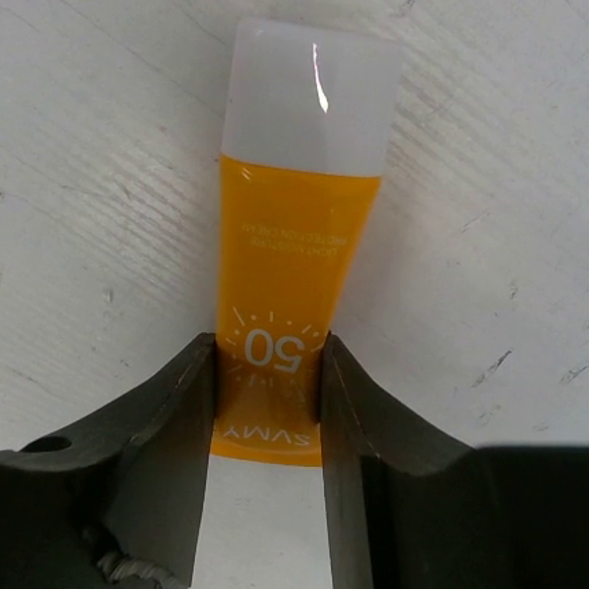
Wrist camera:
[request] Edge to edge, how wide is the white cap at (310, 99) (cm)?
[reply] about 3.6 centimetres
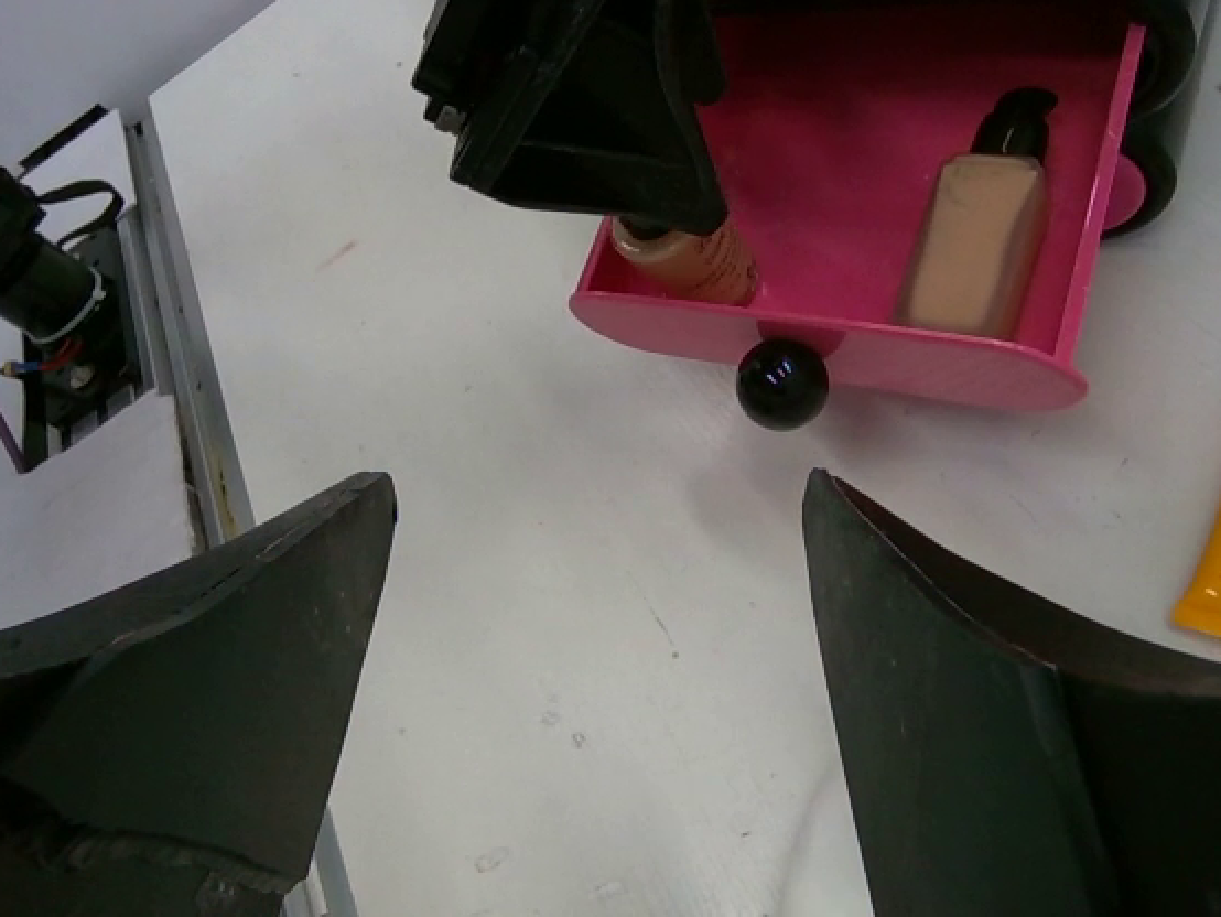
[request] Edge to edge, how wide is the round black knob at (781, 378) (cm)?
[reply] about 2.9 centimetres
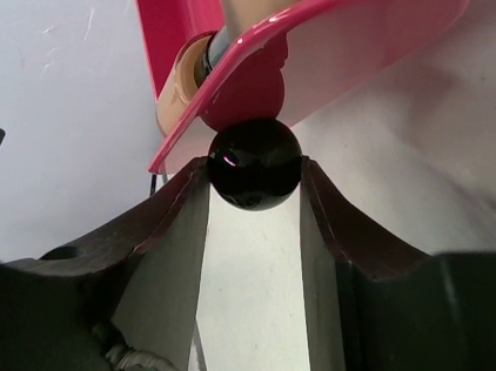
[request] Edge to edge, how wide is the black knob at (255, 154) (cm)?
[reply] about 2.8 centimetres
